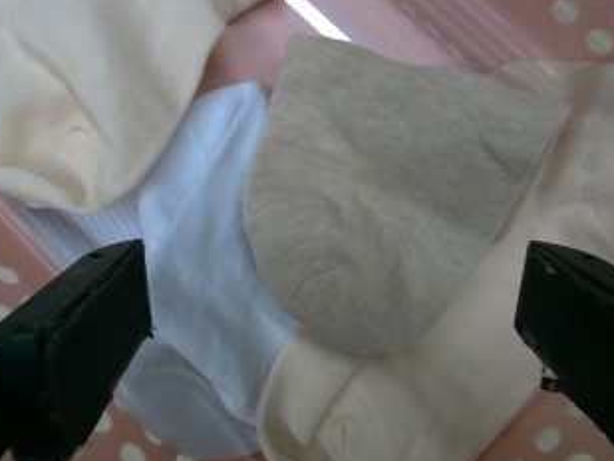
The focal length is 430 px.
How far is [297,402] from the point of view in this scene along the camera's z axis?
15.0 centimetres

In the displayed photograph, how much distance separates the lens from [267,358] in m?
0.150

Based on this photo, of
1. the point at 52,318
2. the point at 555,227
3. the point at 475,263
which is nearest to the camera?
the point at 52,318

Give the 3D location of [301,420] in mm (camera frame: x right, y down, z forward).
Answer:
(-2, 66, 151)

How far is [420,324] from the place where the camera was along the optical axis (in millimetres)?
134

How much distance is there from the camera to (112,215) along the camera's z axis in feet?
0.516

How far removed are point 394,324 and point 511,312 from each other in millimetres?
51

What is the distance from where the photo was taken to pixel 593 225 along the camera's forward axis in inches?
5.90

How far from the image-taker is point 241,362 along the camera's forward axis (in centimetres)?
14.1

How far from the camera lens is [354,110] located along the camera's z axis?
0.139m

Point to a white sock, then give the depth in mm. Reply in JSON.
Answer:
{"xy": [203, 253], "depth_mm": 136}

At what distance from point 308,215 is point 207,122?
0.050 m

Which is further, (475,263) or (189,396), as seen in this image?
(189,396)

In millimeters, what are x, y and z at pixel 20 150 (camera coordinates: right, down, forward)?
(-95, -27, 139)

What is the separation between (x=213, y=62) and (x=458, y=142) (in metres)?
0.096

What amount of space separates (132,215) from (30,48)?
62 millimetres

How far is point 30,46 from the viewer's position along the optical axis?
5.35 inches

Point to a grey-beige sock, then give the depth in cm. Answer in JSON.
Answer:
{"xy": [392, 181], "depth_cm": 14.0}

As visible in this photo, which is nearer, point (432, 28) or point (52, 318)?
point (52, 318)
